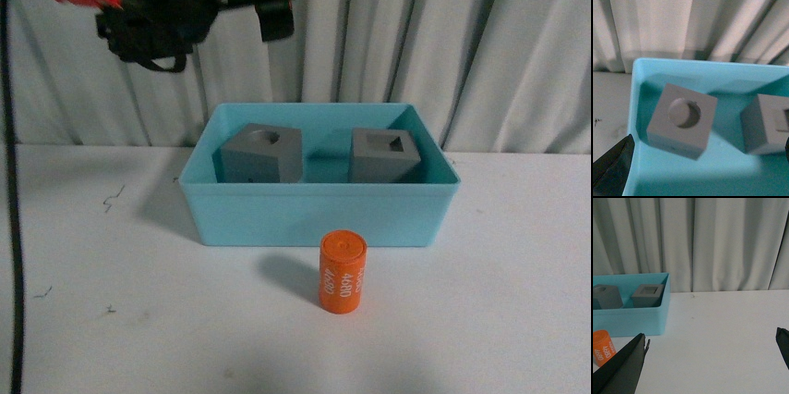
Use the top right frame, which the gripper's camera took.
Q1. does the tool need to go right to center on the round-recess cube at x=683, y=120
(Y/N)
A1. N

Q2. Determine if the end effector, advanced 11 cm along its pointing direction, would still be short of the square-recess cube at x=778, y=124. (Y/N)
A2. Y

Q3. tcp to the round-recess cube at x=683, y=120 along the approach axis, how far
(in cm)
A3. 15.5

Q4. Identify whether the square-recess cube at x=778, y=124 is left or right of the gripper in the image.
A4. right

